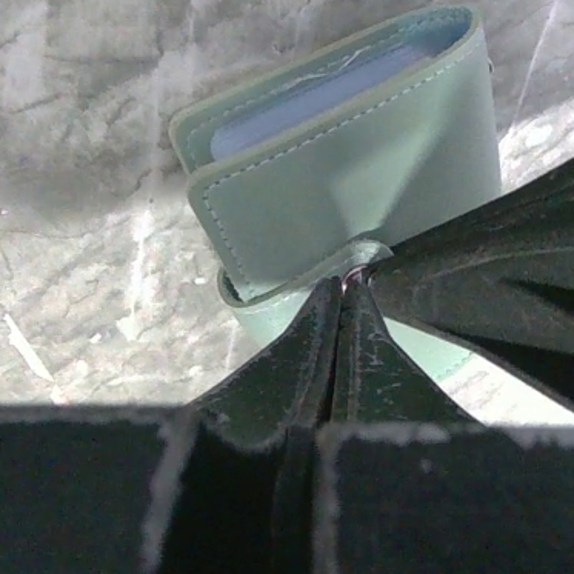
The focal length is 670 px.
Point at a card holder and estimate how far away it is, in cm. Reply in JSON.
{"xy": [336, 156], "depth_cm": 14.0}
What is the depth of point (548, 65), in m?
0.191
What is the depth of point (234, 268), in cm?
14.3
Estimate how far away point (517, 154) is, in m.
0.205
